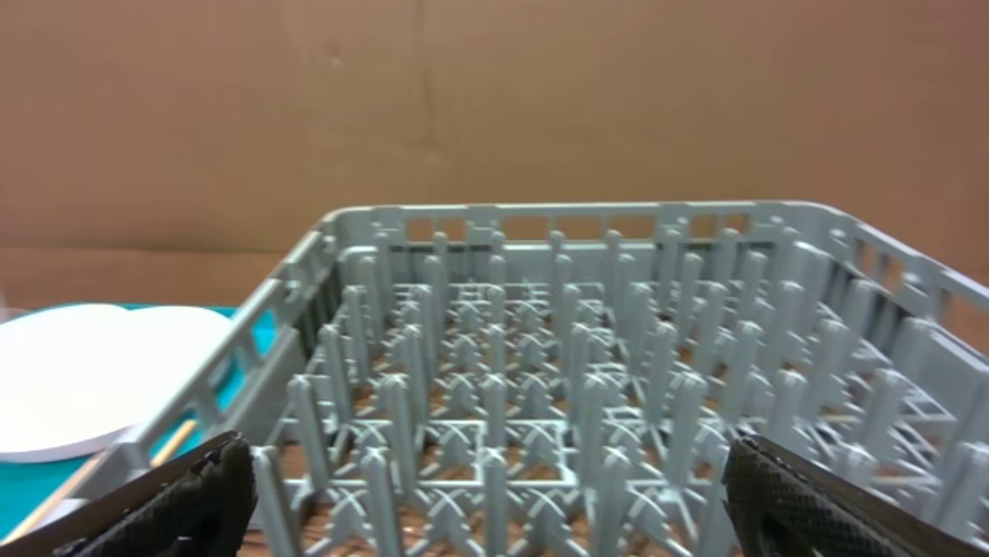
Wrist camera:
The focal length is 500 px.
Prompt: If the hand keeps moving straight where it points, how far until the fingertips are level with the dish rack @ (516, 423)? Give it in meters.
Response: It's 0.198 m.

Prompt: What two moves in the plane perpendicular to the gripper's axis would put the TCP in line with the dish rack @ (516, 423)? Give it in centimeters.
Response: It's 1.7 cm to the right and 16.2 cm down in the gripper's frame.

